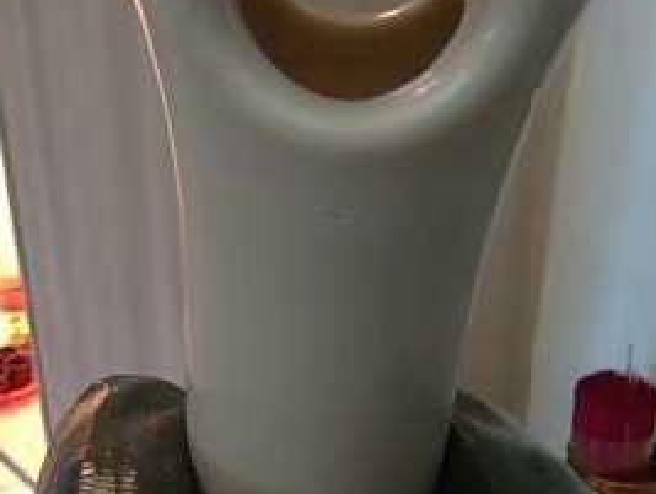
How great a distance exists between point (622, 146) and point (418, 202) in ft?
3.24

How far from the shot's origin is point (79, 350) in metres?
1.05

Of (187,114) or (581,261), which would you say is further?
(581,261)

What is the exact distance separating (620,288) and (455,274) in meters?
1.02

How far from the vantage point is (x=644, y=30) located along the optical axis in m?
0.97

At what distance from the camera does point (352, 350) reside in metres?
0.07

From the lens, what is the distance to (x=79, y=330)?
3.385 feet

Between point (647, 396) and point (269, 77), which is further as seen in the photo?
point (647, 396)

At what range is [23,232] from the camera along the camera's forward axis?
106.7 centimetres

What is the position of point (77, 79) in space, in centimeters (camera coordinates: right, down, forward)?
(-22.2, -14.7, 88.9)

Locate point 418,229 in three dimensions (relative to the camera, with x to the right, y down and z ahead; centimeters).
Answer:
(0.6, -0.1, 6.9)

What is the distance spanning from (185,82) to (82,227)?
3.030ft

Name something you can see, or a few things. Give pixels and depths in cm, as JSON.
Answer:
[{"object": "broom handle", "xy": [337, 337], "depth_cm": 6.8}]

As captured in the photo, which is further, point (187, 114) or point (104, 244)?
point (104, 244)

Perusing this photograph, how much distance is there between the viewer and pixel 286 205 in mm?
65

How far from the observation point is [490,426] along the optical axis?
0.10 meters

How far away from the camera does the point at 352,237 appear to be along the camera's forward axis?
6.5 cm
